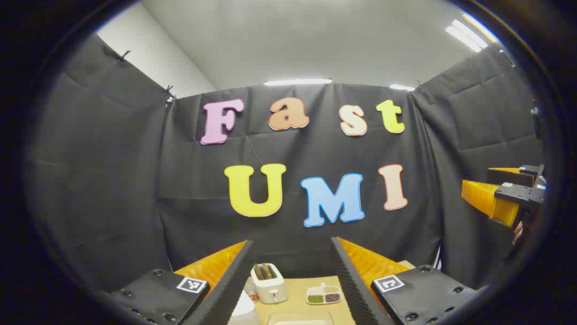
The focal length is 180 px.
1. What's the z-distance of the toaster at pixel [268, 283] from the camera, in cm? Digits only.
58.2
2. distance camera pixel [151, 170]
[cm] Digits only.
91.4
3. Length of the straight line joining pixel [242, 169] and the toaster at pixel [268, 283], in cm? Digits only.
71.9
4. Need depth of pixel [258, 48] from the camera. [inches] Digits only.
80.1
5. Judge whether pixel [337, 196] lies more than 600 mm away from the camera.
Yep
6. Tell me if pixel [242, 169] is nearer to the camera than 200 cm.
Yep
